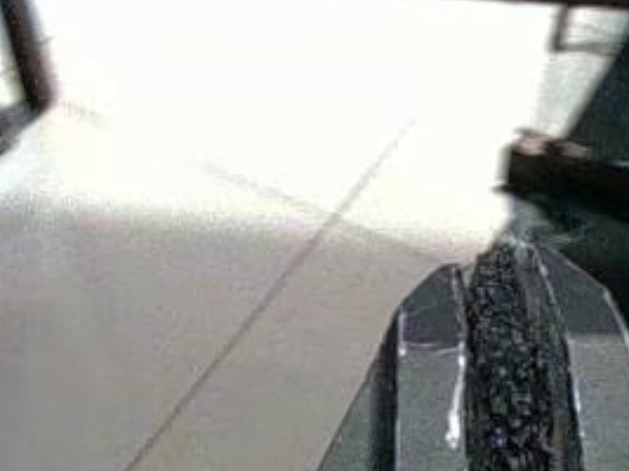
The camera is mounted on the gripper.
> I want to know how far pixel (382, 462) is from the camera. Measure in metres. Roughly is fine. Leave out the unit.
0.08
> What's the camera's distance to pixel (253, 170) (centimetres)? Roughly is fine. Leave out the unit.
130
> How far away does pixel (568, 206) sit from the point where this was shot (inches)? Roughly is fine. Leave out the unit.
44
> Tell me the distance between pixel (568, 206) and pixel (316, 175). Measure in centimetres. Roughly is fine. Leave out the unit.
34
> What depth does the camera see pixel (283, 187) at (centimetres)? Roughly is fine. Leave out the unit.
127
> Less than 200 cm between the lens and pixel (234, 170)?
Yep
